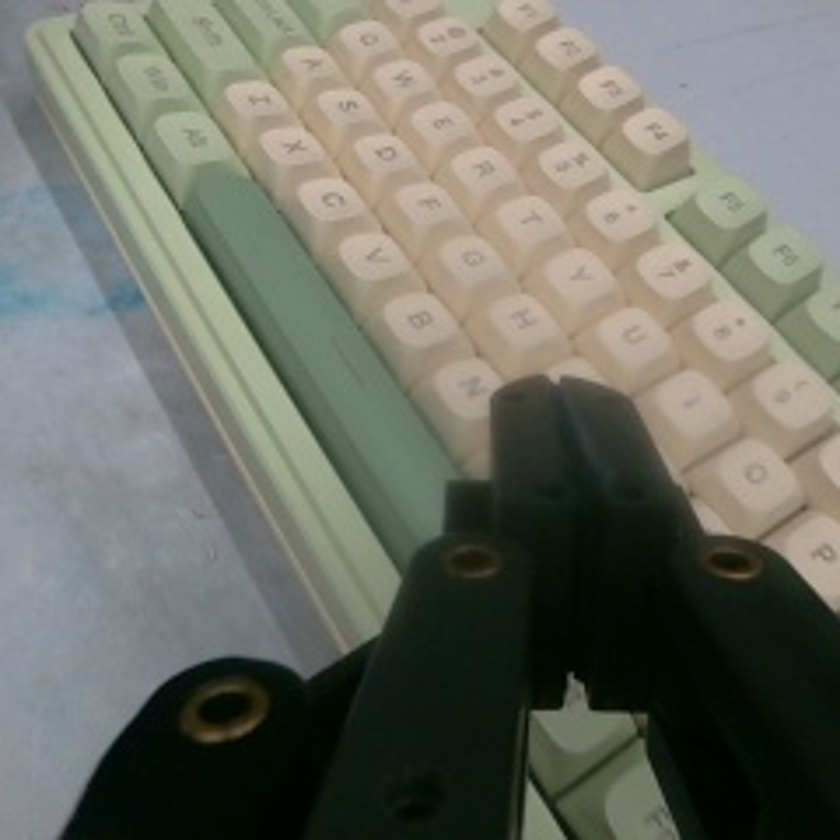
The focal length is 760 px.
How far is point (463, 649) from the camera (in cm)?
6.1
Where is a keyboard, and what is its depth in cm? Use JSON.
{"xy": [425, 218], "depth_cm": 16.9}
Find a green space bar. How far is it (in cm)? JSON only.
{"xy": [386, 456], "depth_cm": 13.6}
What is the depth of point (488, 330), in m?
0.157
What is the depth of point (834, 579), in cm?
13.7
